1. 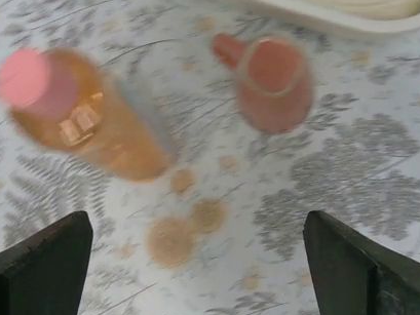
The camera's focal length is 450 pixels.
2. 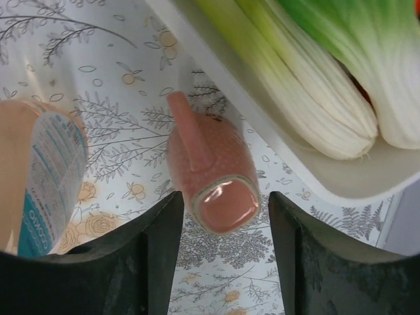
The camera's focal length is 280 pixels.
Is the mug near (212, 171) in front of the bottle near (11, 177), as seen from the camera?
No.

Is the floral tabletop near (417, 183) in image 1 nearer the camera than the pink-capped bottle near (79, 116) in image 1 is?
No.

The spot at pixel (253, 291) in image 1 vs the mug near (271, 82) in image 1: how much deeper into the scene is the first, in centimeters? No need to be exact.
Relative to the mug near (271, 82) in image 1, the spot at pixel (253, 291) in image 1 is further back by 7 cm.

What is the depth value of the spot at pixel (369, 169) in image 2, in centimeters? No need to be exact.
The camera sees the spot at pixel (369, 169) in image 2 at a depth of 23 cm.

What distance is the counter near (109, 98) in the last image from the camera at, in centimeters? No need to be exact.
Measured from the camera, the counter near (109, 98) in the last image is 22 cm away.

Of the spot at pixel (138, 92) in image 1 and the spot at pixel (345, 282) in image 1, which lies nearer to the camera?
Looking at the spot at pixel (138, 92) in image 1 and the spot at pixel (345, 282) in image 1, the camera sits closer to the spot at pixel (345, 282) in image 1.

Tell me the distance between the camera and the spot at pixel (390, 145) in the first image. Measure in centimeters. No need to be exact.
The spot at pixel (390, 145) in the first image lies at roughly 38 cm from the camera.

